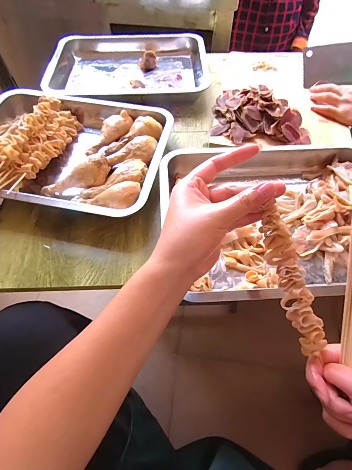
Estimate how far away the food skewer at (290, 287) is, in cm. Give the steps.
Endpoints: (265, 209), (319, 357)
Actual size ≈ 16.2 cm
Apparent size = √((319 - 265)² + (357 - 209)²) = 158 px
Focal length ≈ 270 px
Depth = focal length · actual size / apparent size = 270 · 16.2 / 158 = 27.7 cm
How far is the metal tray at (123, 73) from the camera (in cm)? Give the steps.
Endpoints: (43, 73), (209, 70)
Actual size ≈ 39.6 cm
Apparent size = √((209 - 43)² + (73 - 70)²) = 166 px
Depth = focal length · actual size / apparent size = 270 · 39.6 / 166 = 64.4 cm
